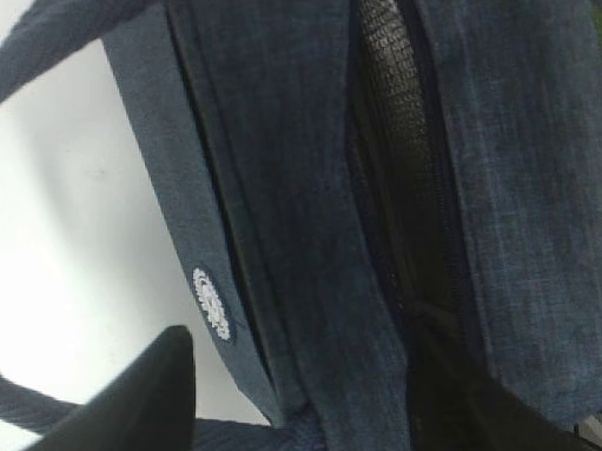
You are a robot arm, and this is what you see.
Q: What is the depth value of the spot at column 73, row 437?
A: around 7.8 cm
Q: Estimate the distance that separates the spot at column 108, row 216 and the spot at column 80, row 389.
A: around 7.8 cm
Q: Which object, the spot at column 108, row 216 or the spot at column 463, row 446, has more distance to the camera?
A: the spot at column 108, row 216
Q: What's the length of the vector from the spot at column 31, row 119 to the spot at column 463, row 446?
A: around 21.6 cm
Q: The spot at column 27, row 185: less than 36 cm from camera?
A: yes
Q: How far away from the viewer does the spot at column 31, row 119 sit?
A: around 23.9 cm
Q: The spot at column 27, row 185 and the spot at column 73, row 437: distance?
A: around 18.9 cm
